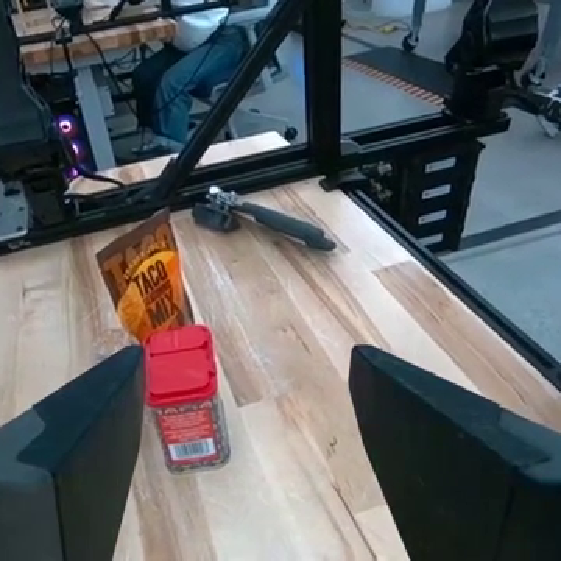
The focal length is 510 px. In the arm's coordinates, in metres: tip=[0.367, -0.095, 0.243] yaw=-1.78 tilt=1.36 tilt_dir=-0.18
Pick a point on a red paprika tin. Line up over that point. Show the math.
Red paprika tin: at (183, 376)
Spot straight below the gripper: below the picture
Offset right in the picture ≈ -0.049 m
Offset up in the picture ≈ 0.158 m
Picture right, in the arm's axes = (cos(yaw), sin(yaw)) = (cos(-1.78), sin(-1.78)) = (-0.208, -0.978)
Picture up, in the arm's axes = (-sin(yaw), cos(yaw)) = (0.978, -0.208)
Move = offset right × picture right + offset up × picture up = -0.049 × (-0.208, -0.978) + 0.158 × (0.978, -0.208) = (0.165, 0.015) m
Target = tip + move = (0.367, -0.095) + (0.165, 0.015) = (0.532, -0.080) m
Length of the move = √(0.165² + 0.015²) = 0.166 m
Lined up before the move (within 0.02 m)? 0.166 ≥ 0.02, so no
